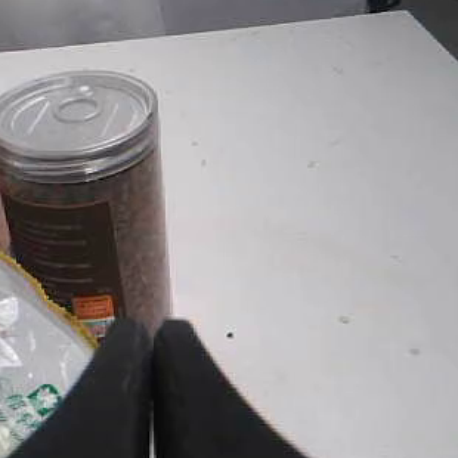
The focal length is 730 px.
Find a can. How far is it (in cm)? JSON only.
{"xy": [80, 182], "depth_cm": 27.1}
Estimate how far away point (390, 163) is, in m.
0.505
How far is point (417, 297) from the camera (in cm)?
39.2
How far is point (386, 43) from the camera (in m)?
0.671
